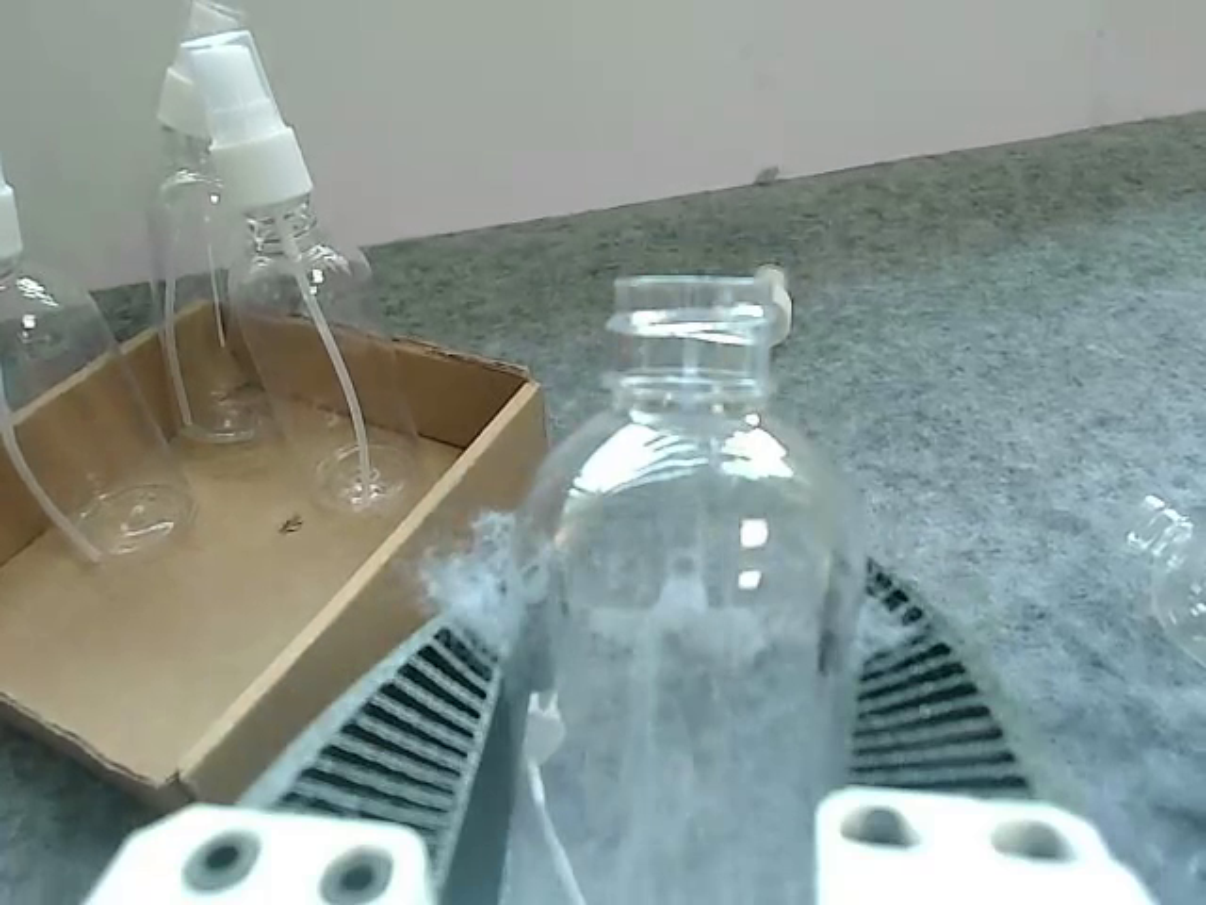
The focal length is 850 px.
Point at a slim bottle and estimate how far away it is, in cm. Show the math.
Pixel: (308, 306)
Opposite edges: (231, 293), (361, 254)
Size in pixels = sqrt((361 - 231)**2 + (293 - 254)**2) = 136 px
True size ~ 3.8 cm
Depth = focal length * true size / size in pixels = 850 * 3.8 / 136 = 23.8 cm
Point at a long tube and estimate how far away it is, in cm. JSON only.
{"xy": [27, 476], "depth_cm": 26.2}
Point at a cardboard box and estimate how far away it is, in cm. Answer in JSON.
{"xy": [174, 668], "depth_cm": 24.7}
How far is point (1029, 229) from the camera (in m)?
0.420
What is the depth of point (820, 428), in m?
0.314
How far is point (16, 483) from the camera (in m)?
0.275
